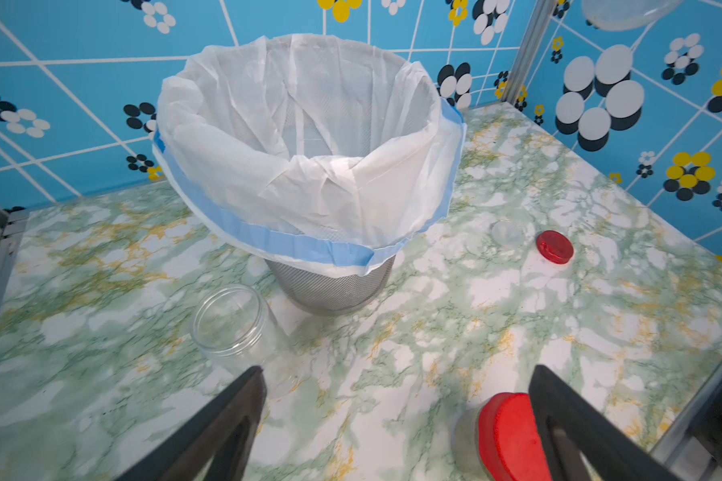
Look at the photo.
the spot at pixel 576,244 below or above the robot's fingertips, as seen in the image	Above
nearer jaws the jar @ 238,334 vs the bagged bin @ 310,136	The jar
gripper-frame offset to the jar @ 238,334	Left 11.8 cm; down 7.5 cm; forward 8.8 cm
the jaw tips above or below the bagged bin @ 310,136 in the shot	Below
